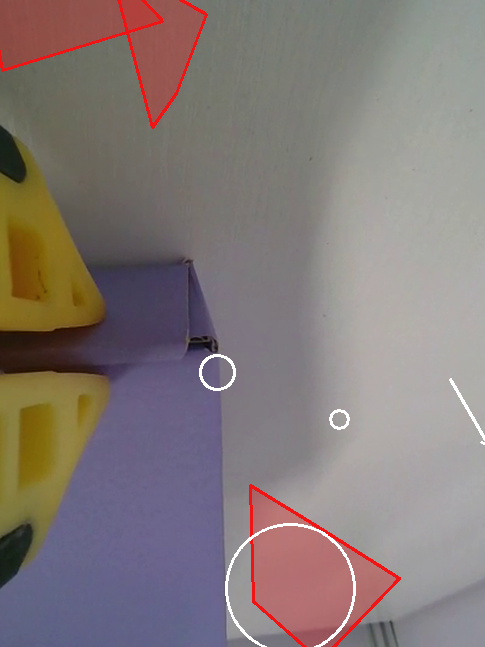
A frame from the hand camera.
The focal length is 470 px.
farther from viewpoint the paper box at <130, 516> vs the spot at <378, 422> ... The spot at <378, 422>.
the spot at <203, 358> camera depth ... 9.1 cm.
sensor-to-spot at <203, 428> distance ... 10.0 cm.
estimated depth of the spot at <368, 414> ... 19.8 cm.
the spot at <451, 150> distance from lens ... 10.7 cm.
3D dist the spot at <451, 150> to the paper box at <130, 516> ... 11.5 cm.
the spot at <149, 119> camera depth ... 9.6 cm.
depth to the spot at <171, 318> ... 9.3 cm.
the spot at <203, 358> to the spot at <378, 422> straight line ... 13.8 cm.
